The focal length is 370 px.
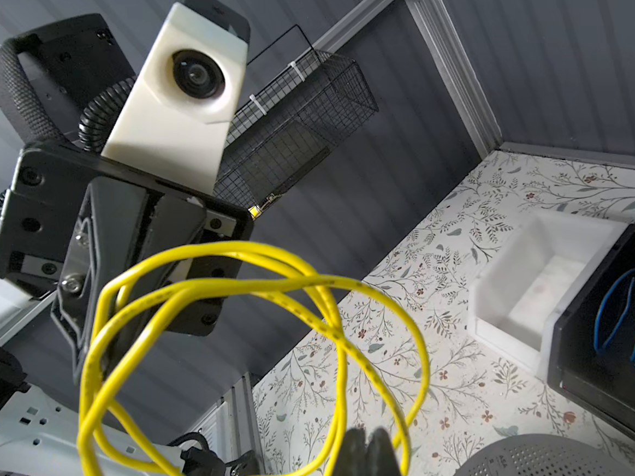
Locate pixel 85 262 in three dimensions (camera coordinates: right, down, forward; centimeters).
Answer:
(-9.7, 1.0, 17.4)

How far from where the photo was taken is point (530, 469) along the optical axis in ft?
0.94

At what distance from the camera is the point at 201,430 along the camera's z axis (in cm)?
78.8

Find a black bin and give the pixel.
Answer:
(601,375)

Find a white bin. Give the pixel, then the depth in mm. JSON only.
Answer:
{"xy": [533, 285], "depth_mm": 473}

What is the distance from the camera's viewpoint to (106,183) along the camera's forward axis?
6.47 inches

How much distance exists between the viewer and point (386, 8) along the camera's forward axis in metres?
0.69

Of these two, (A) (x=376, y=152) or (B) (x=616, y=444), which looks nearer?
(B) (x=616, y=444)

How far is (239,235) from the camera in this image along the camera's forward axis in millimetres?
211

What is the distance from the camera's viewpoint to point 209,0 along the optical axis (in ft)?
0.53

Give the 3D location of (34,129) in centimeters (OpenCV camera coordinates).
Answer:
(-15.9, -5.8, 23.6)

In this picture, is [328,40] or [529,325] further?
[328,40]

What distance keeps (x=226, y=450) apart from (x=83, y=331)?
63.0 centimetres

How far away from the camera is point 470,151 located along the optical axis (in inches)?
32.14

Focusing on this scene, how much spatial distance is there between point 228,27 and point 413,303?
53.4cm

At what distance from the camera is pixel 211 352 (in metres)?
0.79

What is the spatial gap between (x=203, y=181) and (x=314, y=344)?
1.906ft

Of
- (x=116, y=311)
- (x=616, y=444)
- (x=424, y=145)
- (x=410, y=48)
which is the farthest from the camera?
(x=424, y=145)

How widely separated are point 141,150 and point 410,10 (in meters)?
0.69

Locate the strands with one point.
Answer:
[342,375]
